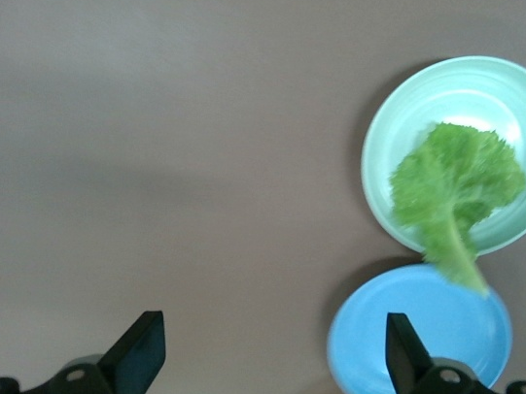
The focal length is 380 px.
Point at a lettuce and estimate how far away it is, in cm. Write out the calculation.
Pixel: (463, 175)
Opposite edges: (429, 261), (476, 129)
Apparent size = sqrt((476 - 429)^2 + (261 - 129)^2) = 140 px
True size ≈ 13.9 cm
Depth = focal length * true size / apparent size = 380 * 13.9 / 140 = 37.7 cm
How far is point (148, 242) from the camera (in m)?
0.424
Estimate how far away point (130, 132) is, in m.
0.395
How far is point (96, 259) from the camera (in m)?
0.432
